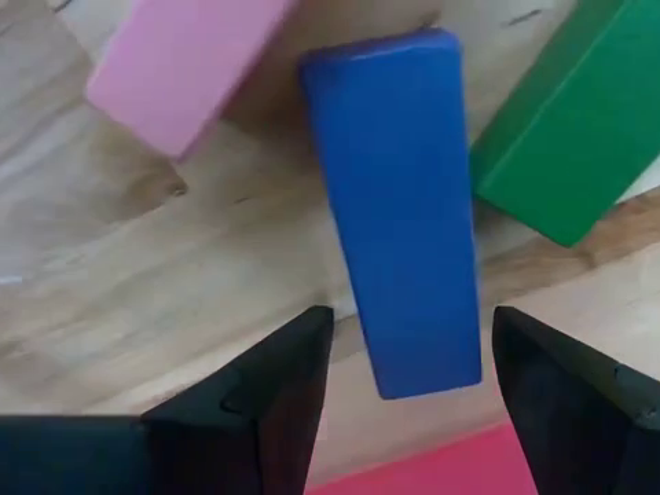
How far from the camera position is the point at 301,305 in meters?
0.103

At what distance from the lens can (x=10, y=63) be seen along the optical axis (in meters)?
0.077

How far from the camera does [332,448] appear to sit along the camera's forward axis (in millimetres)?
133

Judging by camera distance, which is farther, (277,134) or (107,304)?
(107,304)

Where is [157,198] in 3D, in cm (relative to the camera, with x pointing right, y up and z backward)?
(-3.3, 0.9, -8.9)

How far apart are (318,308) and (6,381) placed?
0.266 feet

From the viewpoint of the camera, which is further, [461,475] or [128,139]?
[461,475]

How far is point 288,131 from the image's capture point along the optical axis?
0.082 metres

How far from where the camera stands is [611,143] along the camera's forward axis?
67mm

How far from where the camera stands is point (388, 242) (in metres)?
0.076

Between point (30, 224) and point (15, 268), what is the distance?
13mm

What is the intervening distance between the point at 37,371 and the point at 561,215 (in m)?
0.124

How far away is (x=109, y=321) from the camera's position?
10.6 centimetres

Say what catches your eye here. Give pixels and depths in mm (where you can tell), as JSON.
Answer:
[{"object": "blue block", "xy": [400, 206], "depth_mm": 72}, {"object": "pink block", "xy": [186, 62]}, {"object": "green block", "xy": [620, 102], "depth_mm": 64}]

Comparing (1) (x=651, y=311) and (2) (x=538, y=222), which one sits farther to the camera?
(1) (x=651, y=311)

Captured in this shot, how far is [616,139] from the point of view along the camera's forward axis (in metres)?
0.066

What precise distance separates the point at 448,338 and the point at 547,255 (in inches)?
1.21

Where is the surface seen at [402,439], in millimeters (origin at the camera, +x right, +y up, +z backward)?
(22, -57, -130)
